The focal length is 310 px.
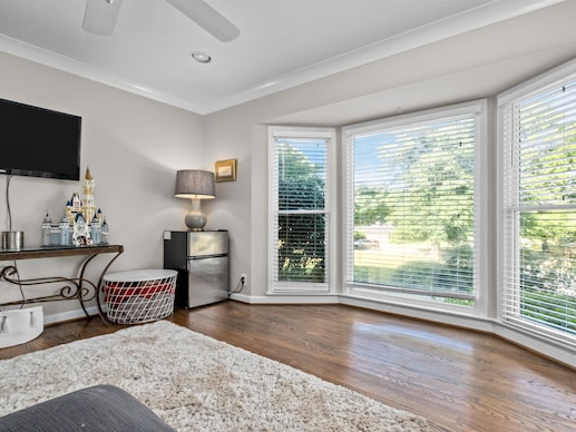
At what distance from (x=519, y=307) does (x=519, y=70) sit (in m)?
1.81

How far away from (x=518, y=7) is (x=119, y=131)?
3.62m

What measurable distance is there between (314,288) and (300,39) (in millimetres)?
2518

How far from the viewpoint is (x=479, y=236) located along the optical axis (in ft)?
8.66

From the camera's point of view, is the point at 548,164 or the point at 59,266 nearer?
the point at 548,164

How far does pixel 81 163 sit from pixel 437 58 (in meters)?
3.31

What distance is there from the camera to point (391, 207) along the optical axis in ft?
10.4

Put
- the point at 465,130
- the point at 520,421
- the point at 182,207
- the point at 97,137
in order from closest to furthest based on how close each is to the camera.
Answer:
the point at 520,421, the point at 465,130, the point at 97,137, the point at 182,207

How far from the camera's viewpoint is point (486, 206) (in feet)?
8.51

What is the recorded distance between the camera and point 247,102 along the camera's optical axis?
364 centimetres

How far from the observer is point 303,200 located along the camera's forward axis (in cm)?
358

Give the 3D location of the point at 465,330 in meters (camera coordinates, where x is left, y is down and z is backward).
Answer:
(-1.58, 1.01, -2.62)

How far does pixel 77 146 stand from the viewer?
3.03m

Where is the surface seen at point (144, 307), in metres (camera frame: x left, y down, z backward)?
(1.32, 0.85, -2.92)

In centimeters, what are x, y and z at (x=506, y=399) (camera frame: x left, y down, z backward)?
(-119, 99, -159)

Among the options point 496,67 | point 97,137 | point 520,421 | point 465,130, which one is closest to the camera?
point 520,421

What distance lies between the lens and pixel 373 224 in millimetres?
3289

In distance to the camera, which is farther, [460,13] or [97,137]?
[97,137]

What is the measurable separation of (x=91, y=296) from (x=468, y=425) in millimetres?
3313

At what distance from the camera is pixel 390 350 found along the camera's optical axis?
7.30ft

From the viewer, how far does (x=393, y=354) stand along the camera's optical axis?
84.6 inches

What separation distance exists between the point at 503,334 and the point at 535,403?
997 millimetres

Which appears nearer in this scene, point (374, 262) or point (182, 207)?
point (374, 262)
